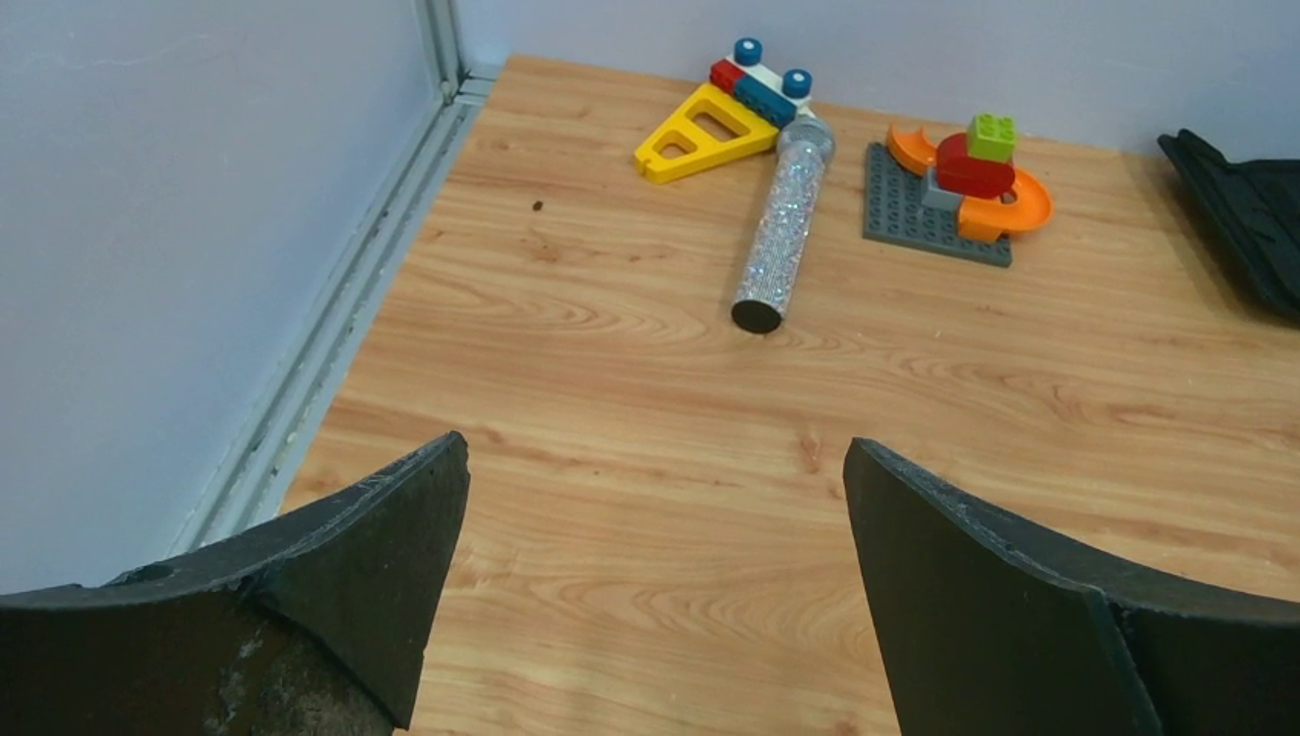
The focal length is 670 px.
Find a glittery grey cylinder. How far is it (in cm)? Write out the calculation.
Position in the image: (805, 144)
Edge pixels: (760, 218), (807, 232)
Size in pixels = √((807 - 760)² + (232 - 218)²) = 49 px
Actual size ≈ 3.9 cm
Depth = focal length × actual size / size in pixels = 670 × 3.9 / 49 = 53.3 cm
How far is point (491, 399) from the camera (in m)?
0.45
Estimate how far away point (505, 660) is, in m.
0.36
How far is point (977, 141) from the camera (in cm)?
53.0
